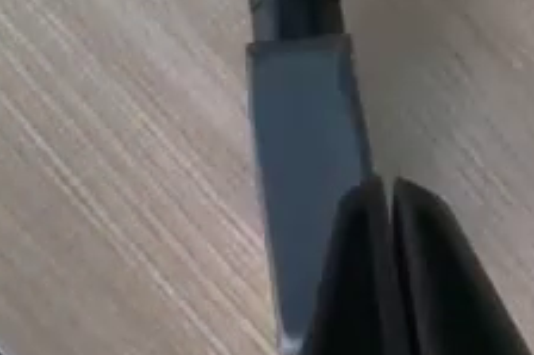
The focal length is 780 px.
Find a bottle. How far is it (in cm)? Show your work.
Pixel: (303, 108)
Edges: (256, 156), (367, 142)
Size in the image = √((367 − 256)² + (156 − 142)²) = 112 px
Physical size ≈ 3.3 cm
Distance from the camera = focal length × physical size ÷ size in the image = 780 × 3.3 ÷ 112 = 23.0 cm
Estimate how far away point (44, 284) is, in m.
0.294
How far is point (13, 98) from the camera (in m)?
0.298
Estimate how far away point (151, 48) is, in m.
0.297
